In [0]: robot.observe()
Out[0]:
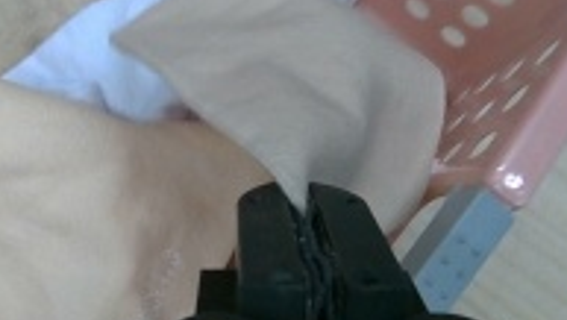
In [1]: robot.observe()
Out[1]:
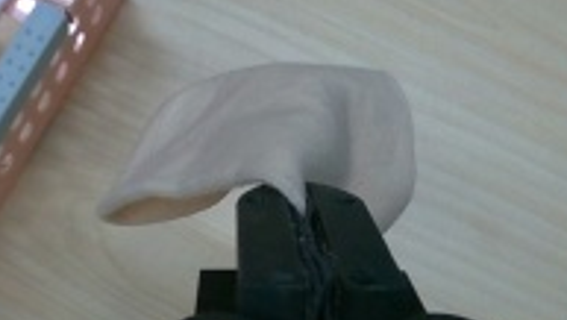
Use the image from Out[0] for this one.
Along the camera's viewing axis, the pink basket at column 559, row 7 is 6.8 in out.
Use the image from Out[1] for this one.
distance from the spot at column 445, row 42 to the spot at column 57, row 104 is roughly 7.2 in
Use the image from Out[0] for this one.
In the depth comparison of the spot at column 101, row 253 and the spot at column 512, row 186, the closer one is the spot at column 512, row 186.
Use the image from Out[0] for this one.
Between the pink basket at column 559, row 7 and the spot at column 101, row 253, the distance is 5.4 in.
